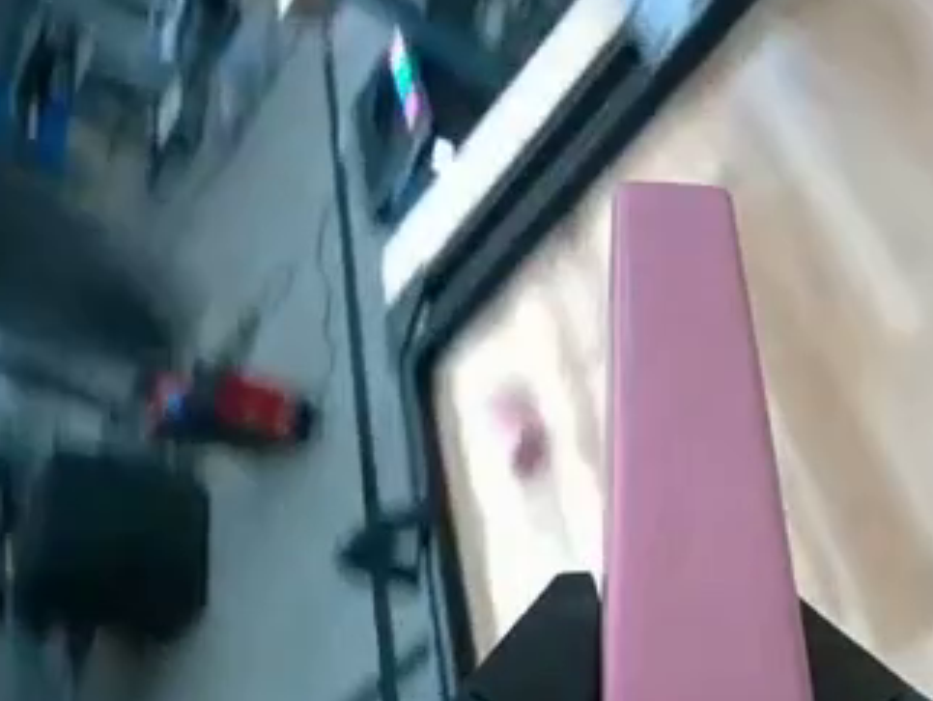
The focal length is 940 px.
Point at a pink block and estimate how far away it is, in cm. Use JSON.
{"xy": [708, 687], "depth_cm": 7.0}
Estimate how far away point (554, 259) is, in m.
0.632
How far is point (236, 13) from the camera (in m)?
5.338
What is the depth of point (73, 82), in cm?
504.4
